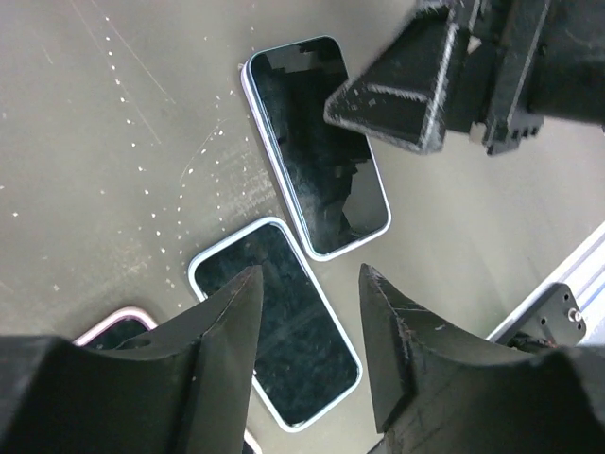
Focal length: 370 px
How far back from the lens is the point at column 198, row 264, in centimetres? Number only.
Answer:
24.1
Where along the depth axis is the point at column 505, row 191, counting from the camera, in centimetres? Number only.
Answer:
35.1
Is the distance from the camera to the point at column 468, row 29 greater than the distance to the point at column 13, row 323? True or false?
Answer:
false
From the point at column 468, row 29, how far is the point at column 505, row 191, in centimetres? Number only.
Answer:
24.1
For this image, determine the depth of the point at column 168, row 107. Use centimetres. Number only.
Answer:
23.8
